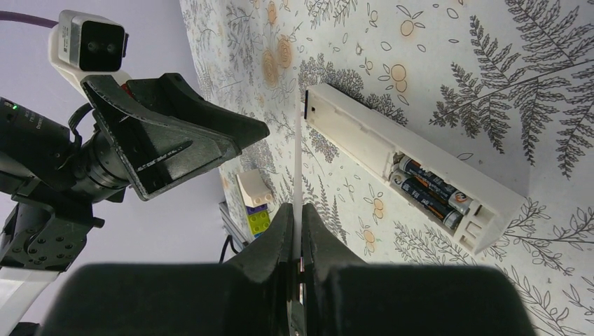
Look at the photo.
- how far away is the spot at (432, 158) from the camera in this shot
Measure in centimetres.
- 15.5 centimetres
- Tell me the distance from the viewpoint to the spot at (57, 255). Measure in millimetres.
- 302 millimetres
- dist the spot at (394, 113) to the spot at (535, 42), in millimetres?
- 80 millimetres
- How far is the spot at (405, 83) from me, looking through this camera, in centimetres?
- 17.3 centimetres
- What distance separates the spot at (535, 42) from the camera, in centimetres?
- 11.5 centimetres
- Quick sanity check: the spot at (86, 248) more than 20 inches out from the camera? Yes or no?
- yes
